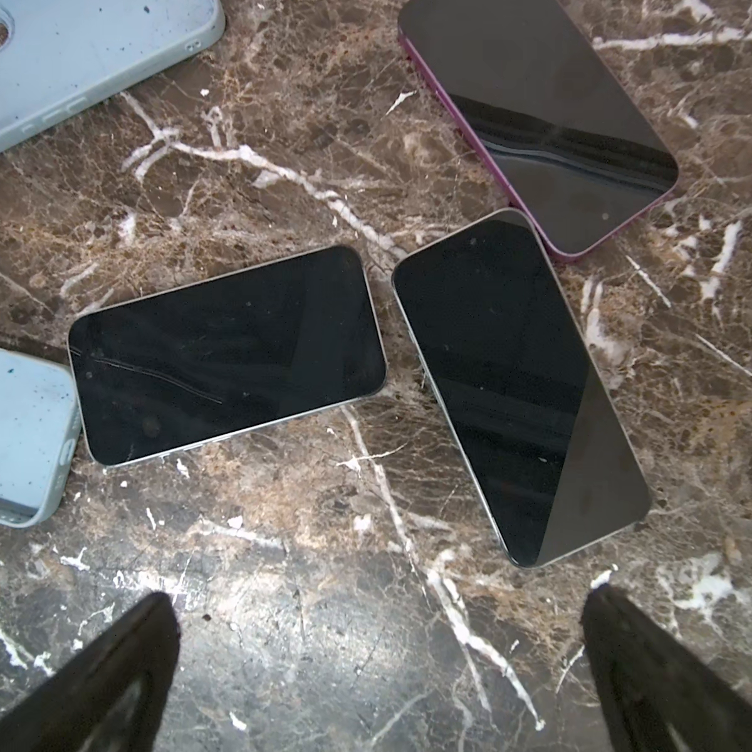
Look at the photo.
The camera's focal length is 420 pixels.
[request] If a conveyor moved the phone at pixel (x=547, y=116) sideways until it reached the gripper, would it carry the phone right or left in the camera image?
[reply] Left.
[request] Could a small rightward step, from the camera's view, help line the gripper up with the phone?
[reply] Yes.
